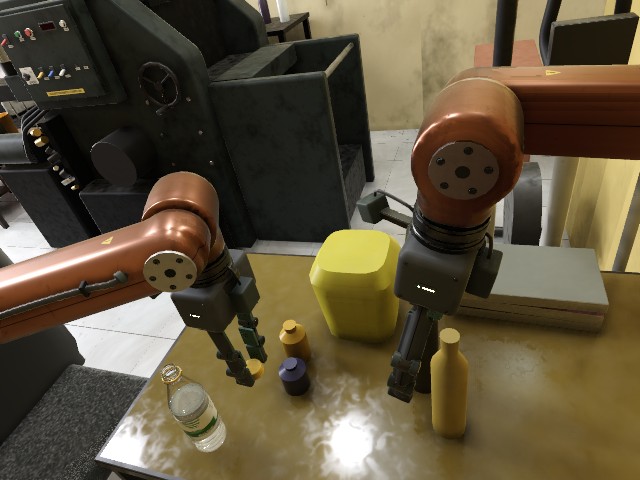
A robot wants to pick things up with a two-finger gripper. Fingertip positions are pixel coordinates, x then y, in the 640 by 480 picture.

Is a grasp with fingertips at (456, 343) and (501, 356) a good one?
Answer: No

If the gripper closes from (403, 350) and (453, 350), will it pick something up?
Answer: No

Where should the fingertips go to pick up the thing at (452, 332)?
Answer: [[428, 344], [470, 358]]

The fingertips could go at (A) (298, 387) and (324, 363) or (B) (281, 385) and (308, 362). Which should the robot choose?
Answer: B

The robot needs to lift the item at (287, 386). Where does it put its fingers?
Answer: [[276, 381], [311, 367]]

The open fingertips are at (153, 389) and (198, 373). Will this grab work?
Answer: Yes

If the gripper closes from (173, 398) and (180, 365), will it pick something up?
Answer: Yes

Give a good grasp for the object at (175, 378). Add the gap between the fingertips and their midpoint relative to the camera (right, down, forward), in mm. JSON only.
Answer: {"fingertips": [[161, 392], [190, 372]], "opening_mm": 53, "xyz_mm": [-238, 235, 690]}

